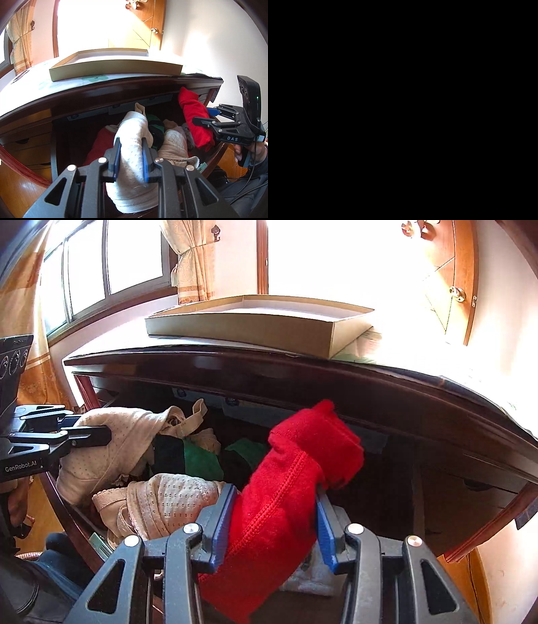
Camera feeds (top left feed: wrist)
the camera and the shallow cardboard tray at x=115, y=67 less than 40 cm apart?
Yes.
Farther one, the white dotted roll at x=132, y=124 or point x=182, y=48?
Point x=182, y=48.
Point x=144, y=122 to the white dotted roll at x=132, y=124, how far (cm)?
1.8 cm.
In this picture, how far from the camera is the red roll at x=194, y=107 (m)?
0.177 m.
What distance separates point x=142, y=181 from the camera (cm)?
7.7 cm.
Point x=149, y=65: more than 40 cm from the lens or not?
No.
